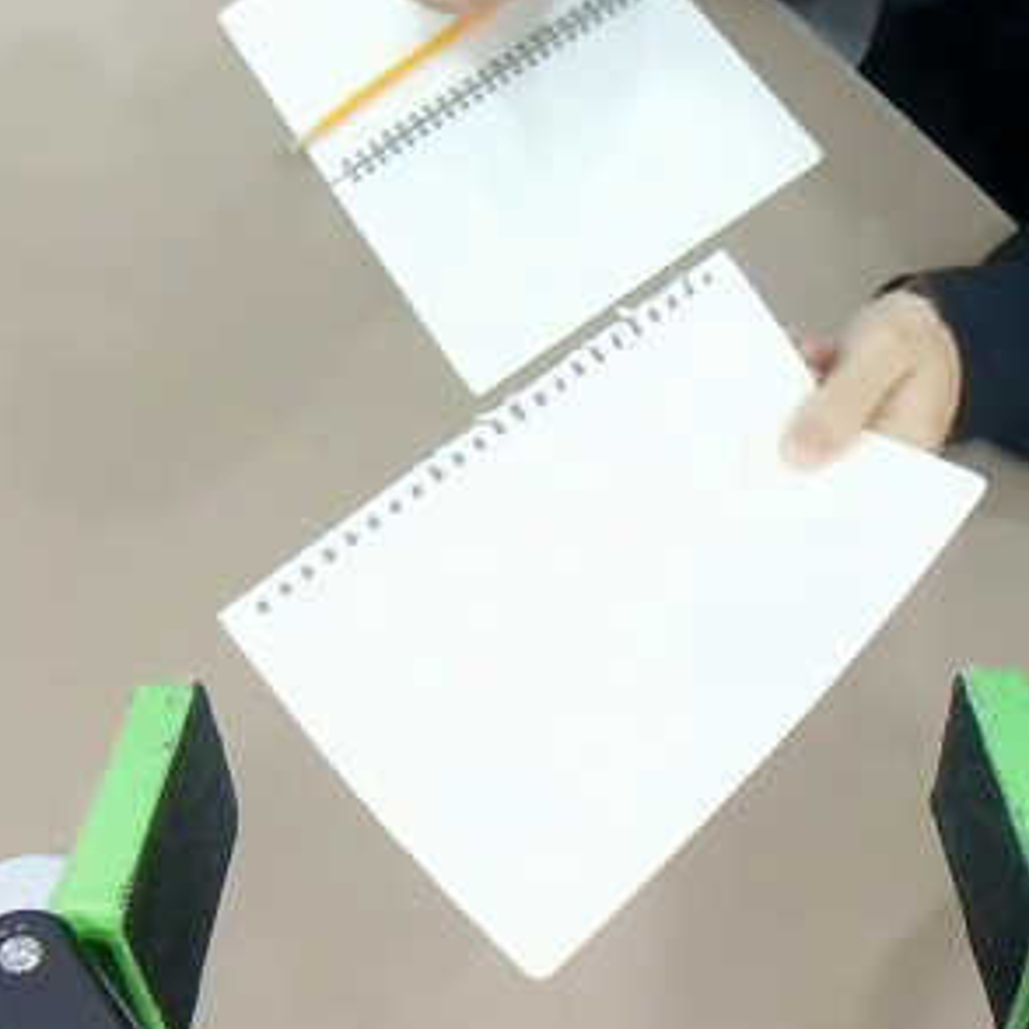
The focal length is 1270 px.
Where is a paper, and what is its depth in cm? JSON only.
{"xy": [593, 610], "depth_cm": 57.7}
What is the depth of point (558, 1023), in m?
0.52
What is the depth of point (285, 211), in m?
0.66
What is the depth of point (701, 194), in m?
0.64
